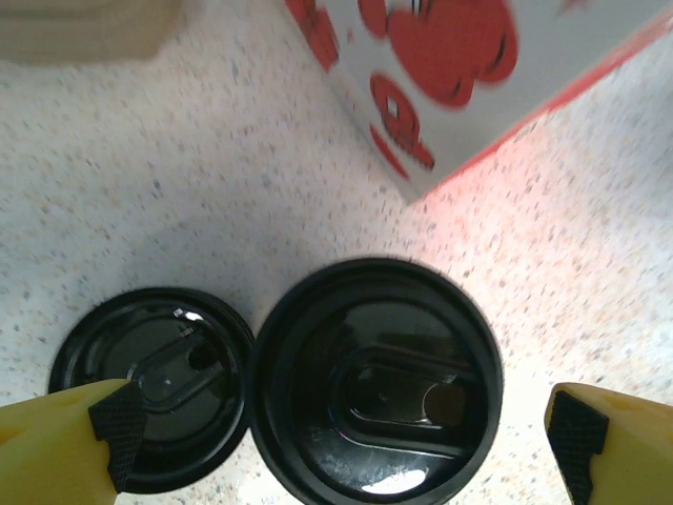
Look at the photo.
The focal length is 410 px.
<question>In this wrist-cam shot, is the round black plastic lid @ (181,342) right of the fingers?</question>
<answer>no</answer>
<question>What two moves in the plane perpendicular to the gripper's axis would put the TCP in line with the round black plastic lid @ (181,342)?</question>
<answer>left: 7.8 centimeters, down: 5.6 centimeters</answer>
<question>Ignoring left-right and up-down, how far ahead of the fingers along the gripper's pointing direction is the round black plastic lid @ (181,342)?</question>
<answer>8.7 centimeters</answer>
